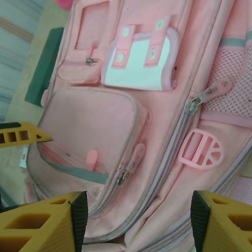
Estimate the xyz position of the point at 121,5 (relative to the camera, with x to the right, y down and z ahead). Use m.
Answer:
(-0.006, -0.174, 0.302)

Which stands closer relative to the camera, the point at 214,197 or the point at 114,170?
the point at 214,197

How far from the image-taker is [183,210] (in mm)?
178

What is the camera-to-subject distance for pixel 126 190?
0.694 feet

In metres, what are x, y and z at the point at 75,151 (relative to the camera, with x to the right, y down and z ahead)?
(-0.062, 0.032, 0.265)

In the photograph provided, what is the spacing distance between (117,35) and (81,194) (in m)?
0.259

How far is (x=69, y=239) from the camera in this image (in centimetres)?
7.6

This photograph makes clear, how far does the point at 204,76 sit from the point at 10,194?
52.9cm

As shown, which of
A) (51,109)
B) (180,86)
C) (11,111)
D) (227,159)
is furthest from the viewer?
(11,111)

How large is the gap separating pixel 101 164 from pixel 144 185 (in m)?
0.055

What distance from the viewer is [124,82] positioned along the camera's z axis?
0.258m

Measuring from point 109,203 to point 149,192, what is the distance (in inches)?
1.62

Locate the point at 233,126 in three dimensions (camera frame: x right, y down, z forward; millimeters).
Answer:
(94, 0, 180)

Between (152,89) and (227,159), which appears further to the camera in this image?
(152,89)

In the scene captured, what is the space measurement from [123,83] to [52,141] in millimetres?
131

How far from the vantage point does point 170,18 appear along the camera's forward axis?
0.228 m

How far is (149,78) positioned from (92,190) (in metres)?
0.131

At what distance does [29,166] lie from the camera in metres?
0.303

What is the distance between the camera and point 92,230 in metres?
0.215

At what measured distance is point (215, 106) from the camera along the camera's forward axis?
0.188 m

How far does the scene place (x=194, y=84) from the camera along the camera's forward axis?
0.665 feet

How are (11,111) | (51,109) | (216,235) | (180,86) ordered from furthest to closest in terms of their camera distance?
(11,111), (51,109), (180,86), (216,235)
